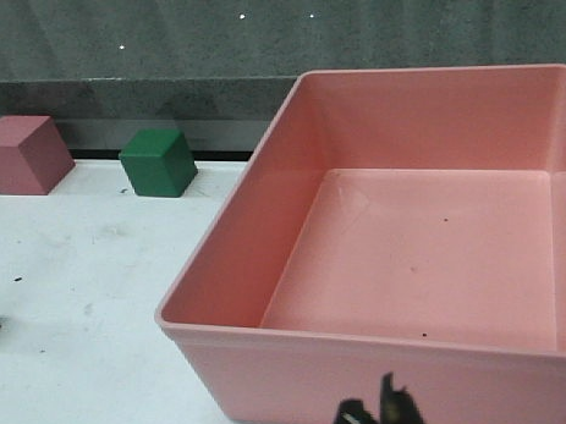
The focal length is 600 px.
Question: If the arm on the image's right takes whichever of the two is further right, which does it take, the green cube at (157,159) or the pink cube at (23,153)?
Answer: the green cube

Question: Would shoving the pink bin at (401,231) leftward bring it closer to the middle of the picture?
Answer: yes

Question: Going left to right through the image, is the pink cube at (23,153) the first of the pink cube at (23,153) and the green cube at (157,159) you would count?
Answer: yes

